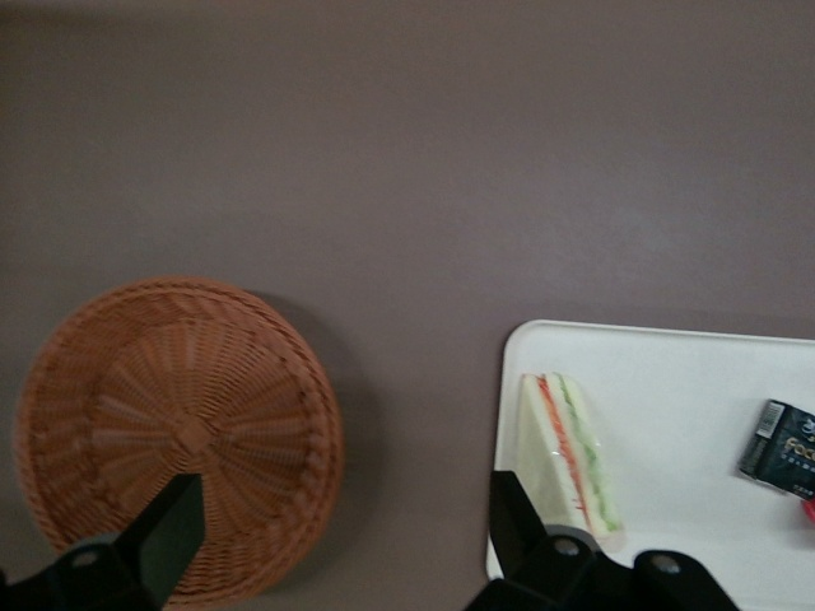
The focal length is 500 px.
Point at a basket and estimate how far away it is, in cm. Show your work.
Location: (173, 376)
Opposite edges: (36, 362), (330, 513)
Apparent span = sqrt((330 - 36)^2 + (513 - 362)^2) = 331 px
Physical span: about 29.1 cm
Depth = focal length * physical span / apparent span = 500 * 29.1 / 331 = 44.0 cm
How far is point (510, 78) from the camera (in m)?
0.46
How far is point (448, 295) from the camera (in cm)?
46.8
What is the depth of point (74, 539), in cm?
44.1
